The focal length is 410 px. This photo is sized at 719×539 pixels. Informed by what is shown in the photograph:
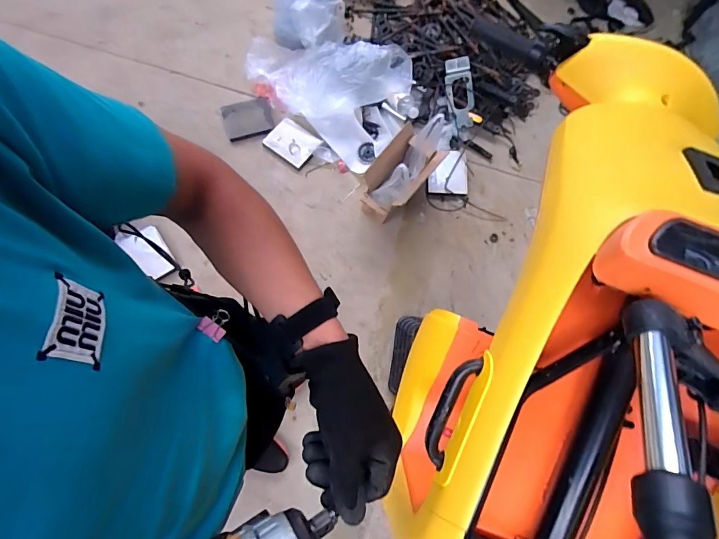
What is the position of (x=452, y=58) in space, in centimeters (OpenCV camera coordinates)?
(36.1, -82.1, 158.9)

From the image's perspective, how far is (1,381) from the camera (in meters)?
0.182

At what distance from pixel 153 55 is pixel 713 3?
244.1 centimetres

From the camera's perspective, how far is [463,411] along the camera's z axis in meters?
0.465

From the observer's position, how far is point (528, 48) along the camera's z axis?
0.718 meters

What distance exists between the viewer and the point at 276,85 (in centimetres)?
160.9

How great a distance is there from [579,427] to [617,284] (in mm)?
219

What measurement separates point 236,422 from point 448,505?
0.800 ft

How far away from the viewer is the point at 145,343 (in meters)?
0.273

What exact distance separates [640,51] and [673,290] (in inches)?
18.97

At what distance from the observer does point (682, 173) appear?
1.502 ft

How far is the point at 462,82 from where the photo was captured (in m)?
1.597

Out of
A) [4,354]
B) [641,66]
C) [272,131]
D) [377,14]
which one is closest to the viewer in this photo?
[4,354]

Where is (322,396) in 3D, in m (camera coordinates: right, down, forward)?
(-0.031, 0.108, 0.346)

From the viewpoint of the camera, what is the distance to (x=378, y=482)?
348 millimetres

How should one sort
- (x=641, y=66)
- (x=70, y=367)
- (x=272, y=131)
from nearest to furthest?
(x=70, y=367)
(x=641, y=66)
(x=272, y=131)

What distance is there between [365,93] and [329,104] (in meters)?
0.146

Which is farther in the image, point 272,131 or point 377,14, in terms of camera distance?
point 377,14

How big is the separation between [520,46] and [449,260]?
33.92 inches

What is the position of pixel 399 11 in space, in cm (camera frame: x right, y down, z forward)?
(17.2, -111.5, 176.5)

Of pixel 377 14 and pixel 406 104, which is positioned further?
pixel 377 14

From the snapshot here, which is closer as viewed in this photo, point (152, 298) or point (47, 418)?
point (47, 418)

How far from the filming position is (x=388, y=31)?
177.4 centimetres
